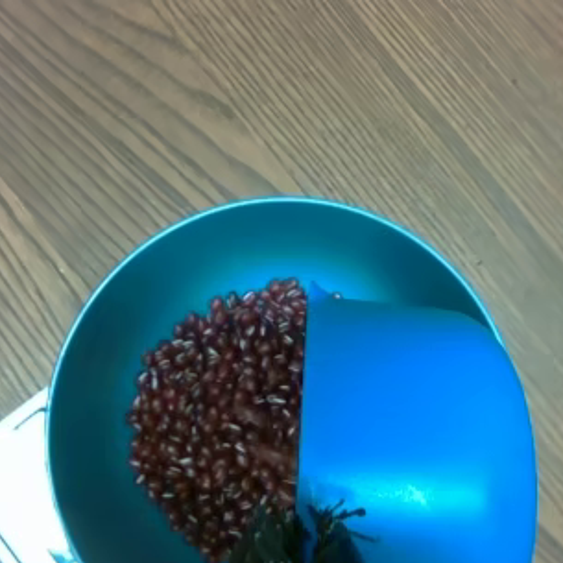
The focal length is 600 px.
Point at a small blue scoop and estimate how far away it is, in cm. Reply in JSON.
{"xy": [418, 449], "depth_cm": 10.9}
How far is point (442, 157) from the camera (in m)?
0.335
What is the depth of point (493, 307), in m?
0.330
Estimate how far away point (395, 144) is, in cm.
33.3
